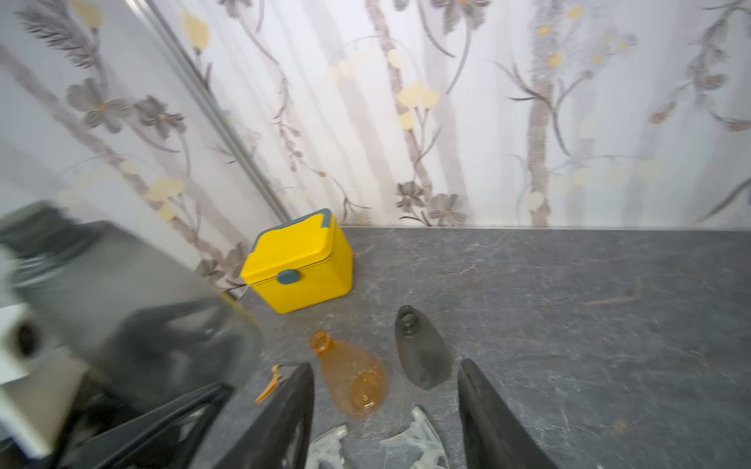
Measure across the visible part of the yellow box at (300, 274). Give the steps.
True size ~ 19.3 cm
Edge pixels: (282, 225), (311, 304)
Size in pixels = sqrt((311 - 282)**2 + (304 - 225)**2) = 84 px
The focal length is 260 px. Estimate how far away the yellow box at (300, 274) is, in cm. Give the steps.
Depth = focal length * true size / size in pixels = 260 * 19.3 / 84 = 59.7 cm
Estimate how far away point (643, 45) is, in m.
0.385
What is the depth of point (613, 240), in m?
0.507
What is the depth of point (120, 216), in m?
0.602
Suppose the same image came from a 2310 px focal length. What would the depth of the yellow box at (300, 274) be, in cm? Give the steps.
Depth = focal length * true size / size in pixels = 2310 * 19.3 / 84 = 530.8 cm
